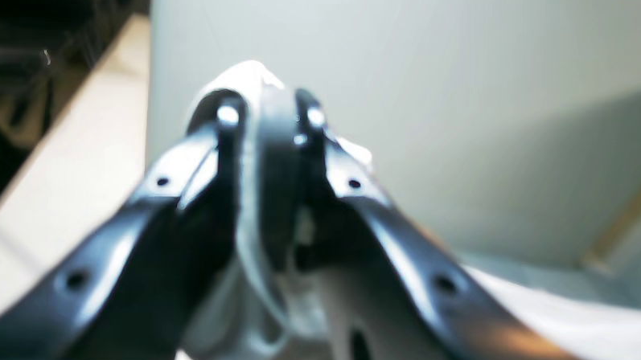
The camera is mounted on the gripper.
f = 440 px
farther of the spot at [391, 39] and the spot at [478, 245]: spot at [478, 245]
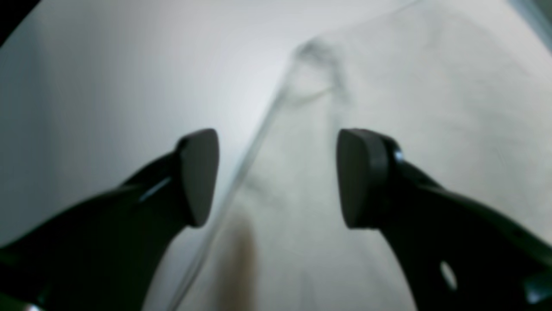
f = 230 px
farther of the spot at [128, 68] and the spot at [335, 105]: spot at [335, 105]
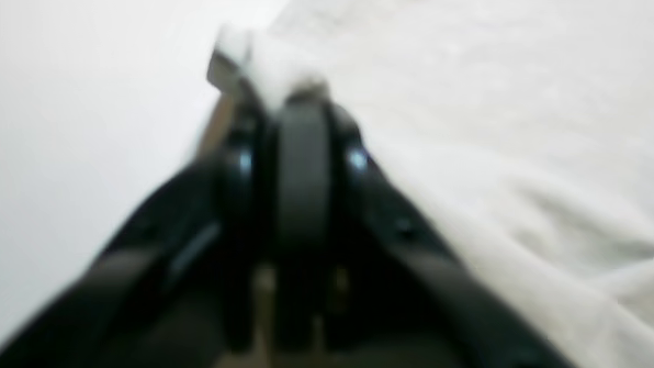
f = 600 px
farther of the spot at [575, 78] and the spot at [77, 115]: spot at [575, 78]
